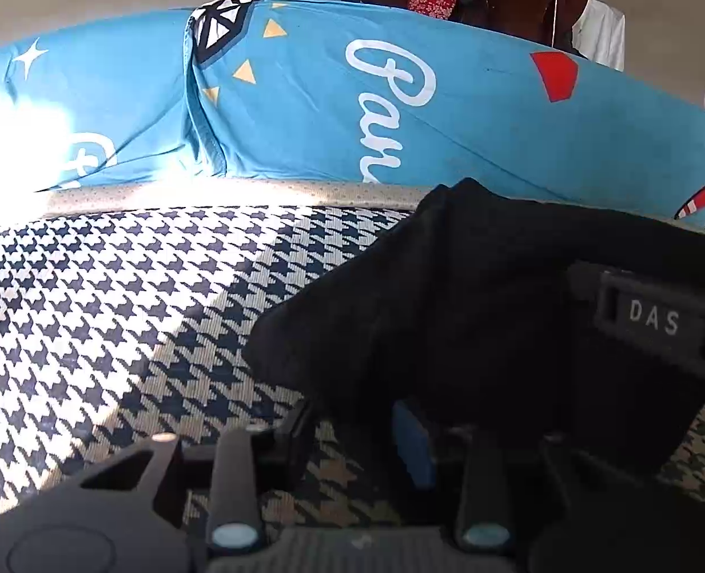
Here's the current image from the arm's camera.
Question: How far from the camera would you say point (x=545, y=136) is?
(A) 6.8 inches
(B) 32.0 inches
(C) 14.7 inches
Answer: C

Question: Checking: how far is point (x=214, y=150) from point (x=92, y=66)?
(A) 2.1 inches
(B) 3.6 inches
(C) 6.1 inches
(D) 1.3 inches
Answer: C

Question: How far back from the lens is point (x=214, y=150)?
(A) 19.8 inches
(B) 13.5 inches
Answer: B

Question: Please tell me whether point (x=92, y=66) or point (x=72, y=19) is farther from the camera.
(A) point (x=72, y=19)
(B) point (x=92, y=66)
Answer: A

